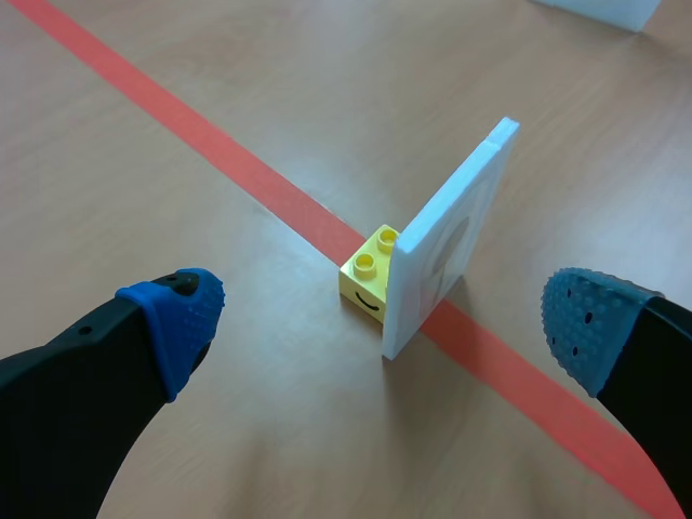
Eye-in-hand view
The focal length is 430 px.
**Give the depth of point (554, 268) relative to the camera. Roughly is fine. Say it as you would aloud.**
twenty centimetres

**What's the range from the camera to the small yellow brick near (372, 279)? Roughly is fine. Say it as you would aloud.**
seventeen centimetres

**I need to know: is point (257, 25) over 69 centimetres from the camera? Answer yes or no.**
no

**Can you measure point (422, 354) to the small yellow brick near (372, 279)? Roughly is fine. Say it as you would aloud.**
four centimetres

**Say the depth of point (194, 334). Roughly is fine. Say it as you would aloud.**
ten centimetres

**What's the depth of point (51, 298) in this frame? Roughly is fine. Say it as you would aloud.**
eighteen centimetres

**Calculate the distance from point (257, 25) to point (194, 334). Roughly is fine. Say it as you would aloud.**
twenty-five centimetres

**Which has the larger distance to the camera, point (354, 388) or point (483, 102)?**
point (483, 102)

